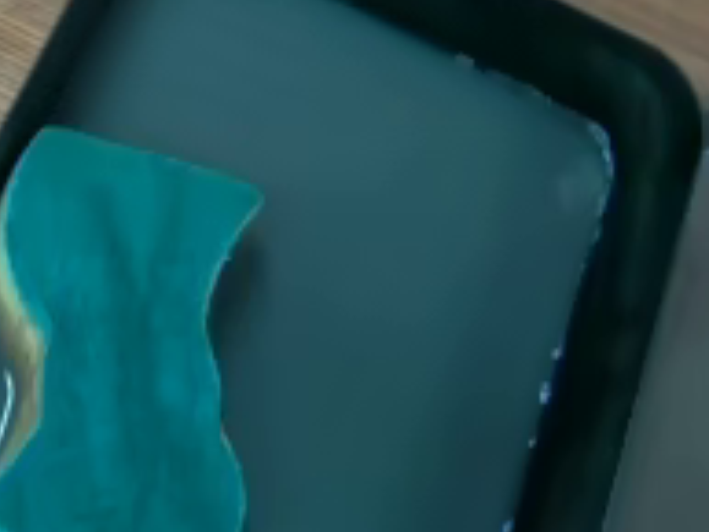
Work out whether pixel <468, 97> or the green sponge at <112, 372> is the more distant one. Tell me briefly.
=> Comparing pixel <468, 97> with the green sponge at <112, 372>, the object at greater depth is pixel <468, 97>.
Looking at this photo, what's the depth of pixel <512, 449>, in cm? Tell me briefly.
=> Pixel <512, 449> has a depth from the camera of 36.9 cm.
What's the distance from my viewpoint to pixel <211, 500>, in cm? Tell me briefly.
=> The distance between the lens and pixel <211, 500> is 30.2 cm.
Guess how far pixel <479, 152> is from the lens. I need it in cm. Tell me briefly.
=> The depth of pixel <479, 152> is 39.8 cm.
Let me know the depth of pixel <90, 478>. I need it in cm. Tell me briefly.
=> From where the picture was taken, pixel <90, 478> is about 29.1 cm away.
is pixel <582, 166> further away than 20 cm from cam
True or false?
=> True.
